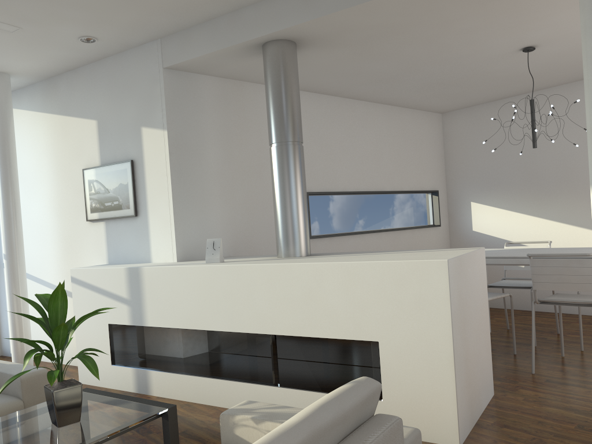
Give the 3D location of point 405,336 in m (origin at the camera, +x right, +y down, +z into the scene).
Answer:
(0.51, 0.47, 2.40)

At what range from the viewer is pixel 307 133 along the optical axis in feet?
14.6

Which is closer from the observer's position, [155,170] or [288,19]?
[288,19]

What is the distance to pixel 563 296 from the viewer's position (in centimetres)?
339

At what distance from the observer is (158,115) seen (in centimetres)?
361

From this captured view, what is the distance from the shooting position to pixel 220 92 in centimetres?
388

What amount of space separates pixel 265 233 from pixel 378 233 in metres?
1.41

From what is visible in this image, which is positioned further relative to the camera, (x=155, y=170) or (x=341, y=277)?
(x=155, y=170)

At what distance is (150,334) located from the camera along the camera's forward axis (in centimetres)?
335

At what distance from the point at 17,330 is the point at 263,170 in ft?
7.62

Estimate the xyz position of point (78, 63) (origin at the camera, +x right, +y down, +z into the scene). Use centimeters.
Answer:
(-168, -132, 396)

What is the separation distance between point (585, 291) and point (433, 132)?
309 centimetres

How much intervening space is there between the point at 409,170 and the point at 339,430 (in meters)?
4.36

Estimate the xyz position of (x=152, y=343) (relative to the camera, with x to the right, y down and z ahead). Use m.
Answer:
(-0.93, 0.70, 3.34)

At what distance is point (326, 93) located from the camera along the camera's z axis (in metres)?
4.58

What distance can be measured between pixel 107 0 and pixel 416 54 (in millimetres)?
2072

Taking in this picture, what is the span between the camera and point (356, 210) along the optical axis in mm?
4990

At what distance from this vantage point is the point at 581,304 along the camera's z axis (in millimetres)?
3167

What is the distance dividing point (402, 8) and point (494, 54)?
1.27 meters

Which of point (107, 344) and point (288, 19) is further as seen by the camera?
point (107, 344)

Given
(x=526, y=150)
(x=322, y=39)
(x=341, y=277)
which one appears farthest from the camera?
(x=526, y=150)

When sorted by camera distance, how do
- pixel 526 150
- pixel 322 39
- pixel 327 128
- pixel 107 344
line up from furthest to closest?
pixel 526 150
pixel 327 128
pixel 107 344
pixel 322 39

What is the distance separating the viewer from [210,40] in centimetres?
332
